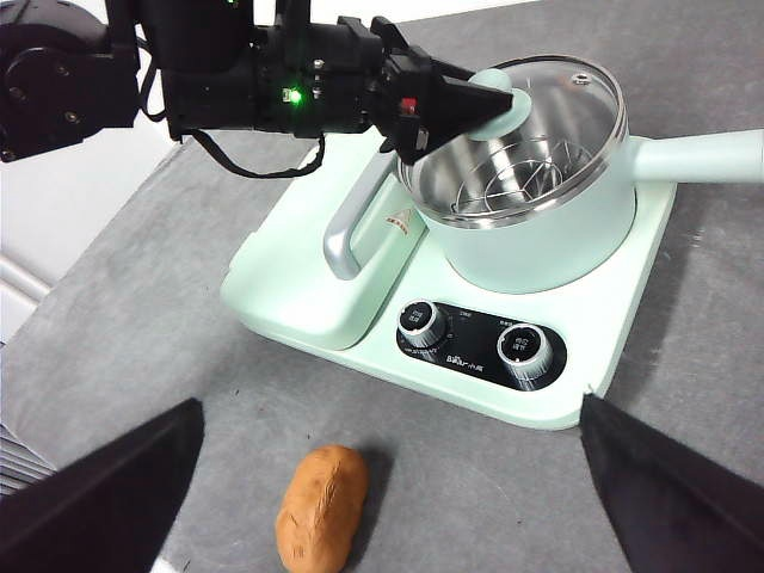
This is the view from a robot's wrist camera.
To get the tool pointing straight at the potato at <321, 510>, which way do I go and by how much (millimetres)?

left 49 and down 212

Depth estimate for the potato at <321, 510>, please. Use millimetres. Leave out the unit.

378

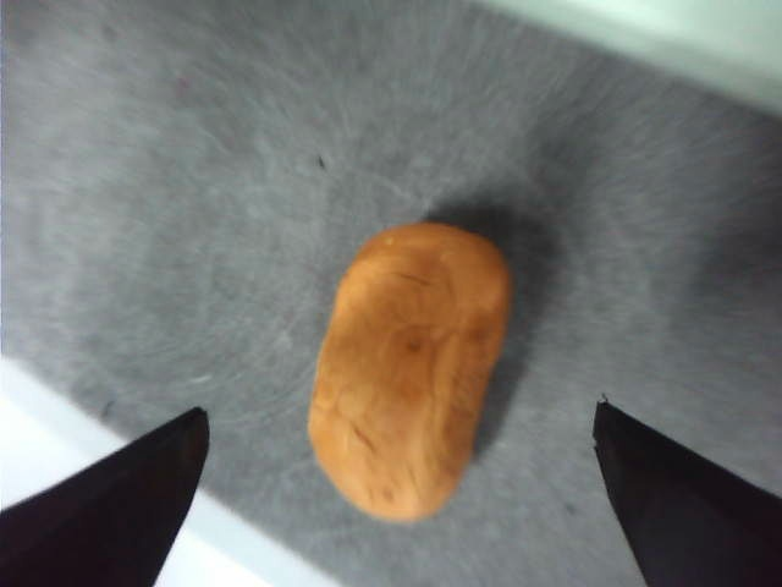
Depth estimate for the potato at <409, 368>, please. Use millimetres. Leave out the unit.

145

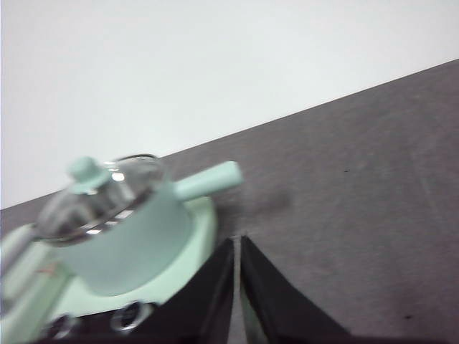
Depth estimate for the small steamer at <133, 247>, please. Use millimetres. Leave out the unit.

337

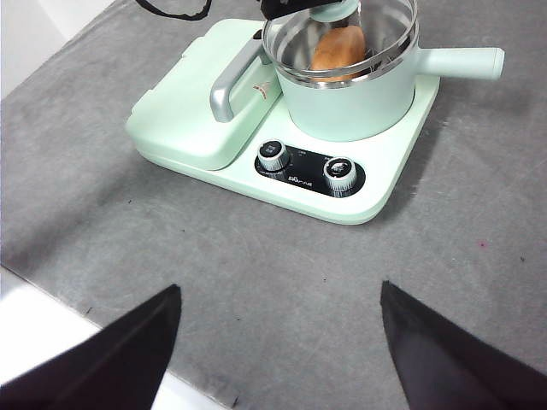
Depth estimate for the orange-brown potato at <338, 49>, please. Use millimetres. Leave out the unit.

409

